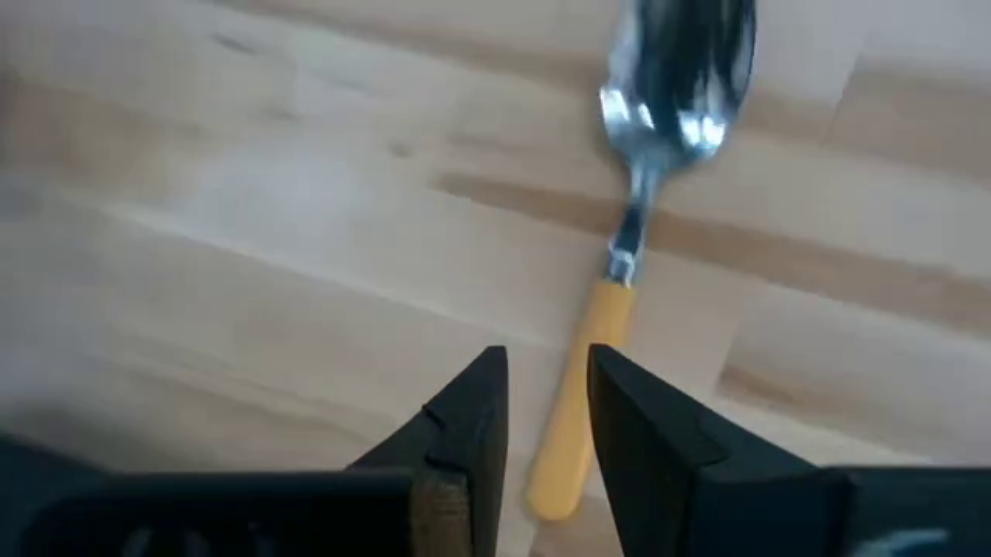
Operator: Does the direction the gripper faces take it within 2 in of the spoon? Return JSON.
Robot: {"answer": false}
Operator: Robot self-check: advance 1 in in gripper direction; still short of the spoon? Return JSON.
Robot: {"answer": true}
